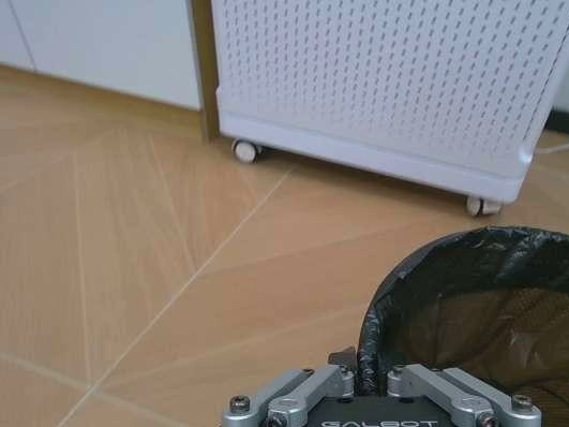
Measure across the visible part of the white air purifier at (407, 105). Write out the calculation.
Physical size ~ 56.0 cm
Edge pixels: (219, 105), (551, 105)
Apparent size = 551 - 219 = 332 px
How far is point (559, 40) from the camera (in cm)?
55.2
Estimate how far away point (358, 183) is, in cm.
82.8
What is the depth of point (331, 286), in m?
0.616
